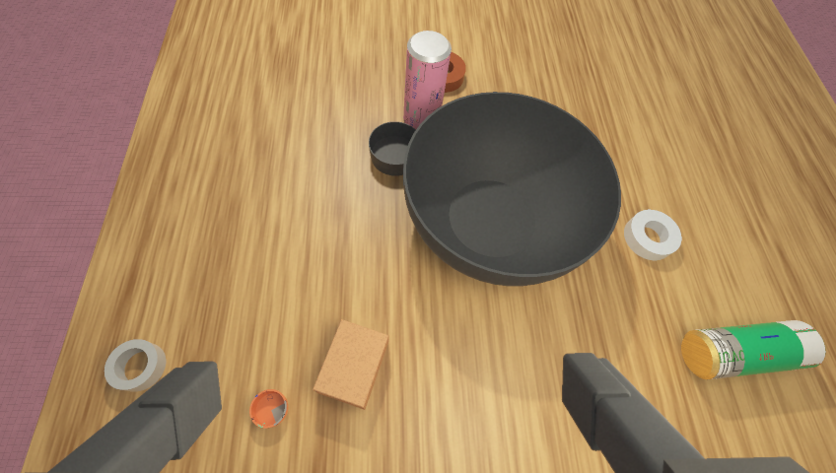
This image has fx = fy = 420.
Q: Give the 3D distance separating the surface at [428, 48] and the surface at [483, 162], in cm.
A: roughly 16.3 centimeters
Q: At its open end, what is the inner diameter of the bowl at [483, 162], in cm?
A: roughly 23.6 centimeters
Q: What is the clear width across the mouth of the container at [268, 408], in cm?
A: roughly 3.3 centimeters
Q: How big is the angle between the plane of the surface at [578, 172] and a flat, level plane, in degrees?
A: roughly 65°
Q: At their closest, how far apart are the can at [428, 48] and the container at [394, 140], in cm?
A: roughly 1.2 centimeters
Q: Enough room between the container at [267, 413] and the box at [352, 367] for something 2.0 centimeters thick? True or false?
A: true
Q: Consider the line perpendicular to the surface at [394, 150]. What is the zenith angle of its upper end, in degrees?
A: roughly 0°
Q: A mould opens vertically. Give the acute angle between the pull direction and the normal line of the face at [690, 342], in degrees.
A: roughly 90°
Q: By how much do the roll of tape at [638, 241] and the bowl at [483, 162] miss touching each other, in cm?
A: roughly 7.3 centimeters
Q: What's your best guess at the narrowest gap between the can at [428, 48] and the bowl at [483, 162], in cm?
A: roughly 3.7 centimeters
